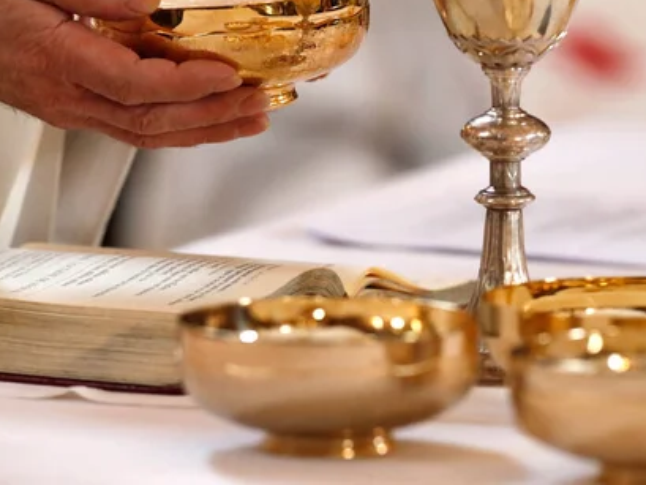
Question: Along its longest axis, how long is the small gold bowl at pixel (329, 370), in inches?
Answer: 4.8in or so.

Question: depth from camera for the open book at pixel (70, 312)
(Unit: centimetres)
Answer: Around 126.9cm.

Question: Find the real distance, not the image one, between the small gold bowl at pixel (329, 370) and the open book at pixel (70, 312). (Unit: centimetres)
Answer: Roughly 24.8cm in a straight line.

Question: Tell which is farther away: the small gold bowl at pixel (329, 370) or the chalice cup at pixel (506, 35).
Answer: The chalice cup is the more distant one.

